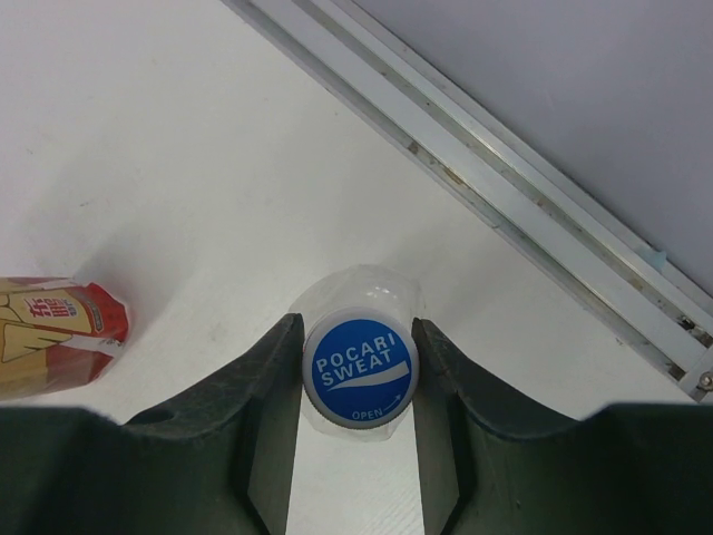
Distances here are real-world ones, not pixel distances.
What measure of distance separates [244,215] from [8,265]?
0.184 metres

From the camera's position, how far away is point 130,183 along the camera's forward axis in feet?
1.169

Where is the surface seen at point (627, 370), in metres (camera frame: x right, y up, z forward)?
(0.178, -0.068, 0.312)

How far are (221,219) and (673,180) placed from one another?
0.946ft

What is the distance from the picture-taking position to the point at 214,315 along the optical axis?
34.3 centimetres

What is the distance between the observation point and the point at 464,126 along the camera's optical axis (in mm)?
350

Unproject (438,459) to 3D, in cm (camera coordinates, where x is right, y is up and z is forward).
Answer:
(1.6, -3.6, 9.1)

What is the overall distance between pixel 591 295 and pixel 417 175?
0.472ft

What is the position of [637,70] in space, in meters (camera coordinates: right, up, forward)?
(0.133, 0.093, 0.223)

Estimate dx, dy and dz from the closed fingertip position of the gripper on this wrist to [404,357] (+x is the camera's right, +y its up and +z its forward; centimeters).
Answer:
(1.2, -0.4, -3.3)

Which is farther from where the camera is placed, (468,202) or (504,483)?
(468,202)

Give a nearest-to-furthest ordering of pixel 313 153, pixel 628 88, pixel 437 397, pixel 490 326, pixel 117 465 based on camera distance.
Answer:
pixel 117 465 → pixel 437 397 → pixel 628 88 → pixel 490 326 → pixel 313 153

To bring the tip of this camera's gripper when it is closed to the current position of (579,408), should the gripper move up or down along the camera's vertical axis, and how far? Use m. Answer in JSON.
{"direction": "down", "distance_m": 0.075}

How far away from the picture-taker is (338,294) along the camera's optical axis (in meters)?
0.322

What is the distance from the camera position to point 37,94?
1.211 feet

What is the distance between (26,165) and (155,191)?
10.6 centimetres

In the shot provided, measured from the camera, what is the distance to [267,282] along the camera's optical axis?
0.340m

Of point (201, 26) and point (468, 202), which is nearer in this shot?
point (468, 202)

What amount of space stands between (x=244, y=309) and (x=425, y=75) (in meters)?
0.219

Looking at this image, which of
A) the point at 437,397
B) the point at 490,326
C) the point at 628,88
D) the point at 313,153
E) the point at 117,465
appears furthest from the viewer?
the point at 313,153

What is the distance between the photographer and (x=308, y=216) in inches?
13.41

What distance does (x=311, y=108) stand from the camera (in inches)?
13.63

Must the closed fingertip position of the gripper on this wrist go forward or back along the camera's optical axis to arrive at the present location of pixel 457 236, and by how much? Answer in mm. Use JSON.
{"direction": "forward", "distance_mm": 180}

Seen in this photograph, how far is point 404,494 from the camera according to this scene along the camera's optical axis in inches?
12.63

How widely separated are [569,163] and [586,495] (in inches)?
13.34

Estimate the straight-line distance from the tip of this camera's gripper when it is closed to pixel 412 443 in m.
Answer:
0.203

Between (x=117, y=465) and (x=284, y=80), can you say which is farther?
(x=284, y=80)
